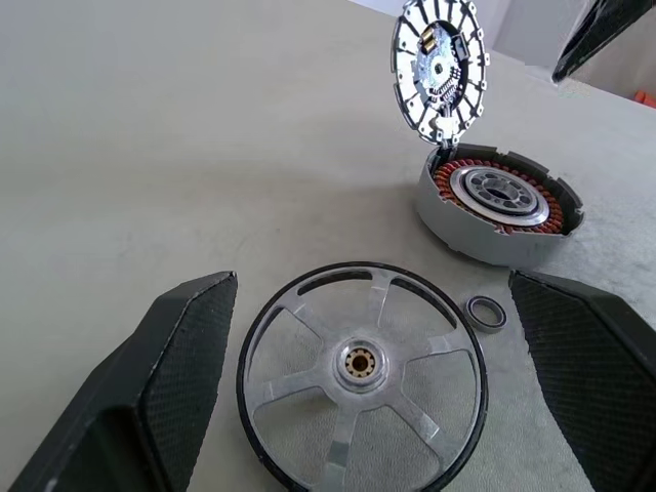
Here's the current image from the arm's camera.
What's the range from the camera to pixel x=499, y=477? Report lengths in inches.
5.2 in
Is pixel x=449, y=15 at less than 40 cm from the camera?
yes
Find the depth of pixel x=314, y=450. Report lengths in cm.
13.2 cm
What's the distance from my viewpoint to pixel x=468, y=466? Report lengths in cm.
13.4 cm
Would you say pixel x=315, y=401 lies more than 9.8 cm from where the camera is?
yes
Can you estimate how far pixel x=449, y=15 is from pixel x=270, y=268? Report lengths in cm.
15.2 cm
